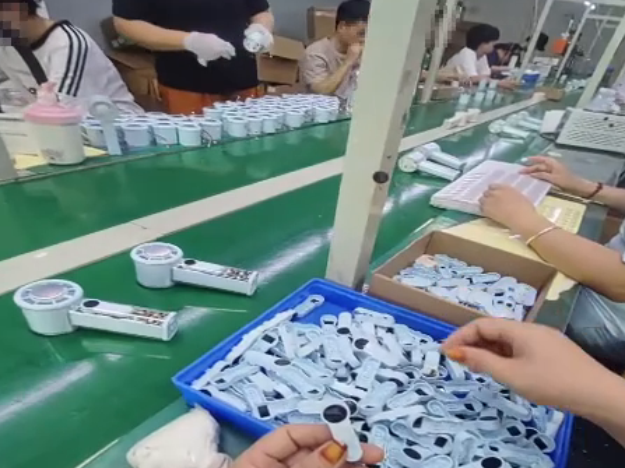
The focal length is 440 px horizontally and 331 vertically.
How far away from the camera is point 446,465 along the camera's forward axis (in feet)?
0.997

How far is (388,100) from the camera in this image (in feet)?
1.291

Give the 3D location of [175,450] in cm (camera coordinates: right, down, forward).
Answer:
(-10.1, 21.1, 30.9)

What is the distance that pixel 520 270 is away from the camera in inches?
23.48

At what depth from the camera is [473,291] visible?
0.575 metres

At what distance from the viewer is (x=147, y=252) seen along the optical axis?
57.3cm

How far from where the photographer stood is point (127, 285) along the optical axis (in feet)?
2.001

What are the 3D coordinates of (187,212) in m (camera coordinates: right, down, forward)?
(-0.207, -0.044, 0.779)

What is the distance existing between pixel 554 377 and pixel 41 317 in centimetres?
50.1

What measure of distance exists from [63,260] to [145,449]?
418 millimetres

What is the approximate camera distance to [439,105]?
8.428 ft

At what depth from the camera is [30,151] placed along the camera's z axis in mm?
1008

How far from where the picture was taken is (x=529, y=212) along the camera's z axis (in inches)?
30.53

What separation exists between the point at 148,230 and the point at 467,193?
25.34 inches

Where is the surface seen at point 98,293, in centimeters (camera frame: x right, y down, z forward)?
(-27.9, 10.6, 59.9)
